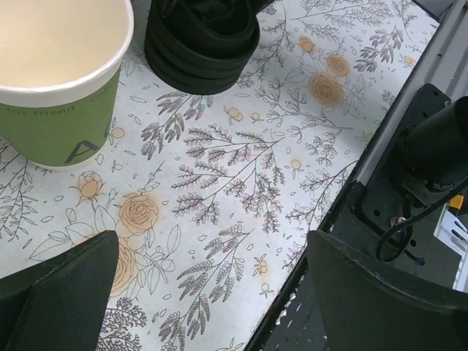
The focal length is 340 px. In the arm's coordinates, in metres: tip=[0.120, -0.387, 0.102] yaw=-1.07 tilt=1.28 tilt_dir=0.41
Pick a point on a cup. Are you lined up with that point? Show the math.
Cup: at (50, 115)
Going straight down, the gripper lands at: (175, 267)
Error right in the picture ≈ -0.078 m
Error up in the picture ≈ 0.052 m
Picture right, in the arm's axes = (cos(yaw), sin(yaw)) = (cos(-1.07), sin(-1.07)) = (0.480, -0.877)
Picture up, in the arm's axes = (-sin(yaw), cos(yaw)) = (0.877, 0.480)
Move = error right * picture right + error up * picture up = -0.078 * (0.480, -0.877) + 0.052 * (0.877, 0.480) = (0.008, 0.093) m
New position = tip + move = (0.120, -0.387) + (0.008, 0.093) = (0.128, -0.294) m
Length of the move = sqrt(0.008^2 + 0.093^2) = 0.093 m
Lined up (within 0.02 m)? 0.093 >= 0.02, so no
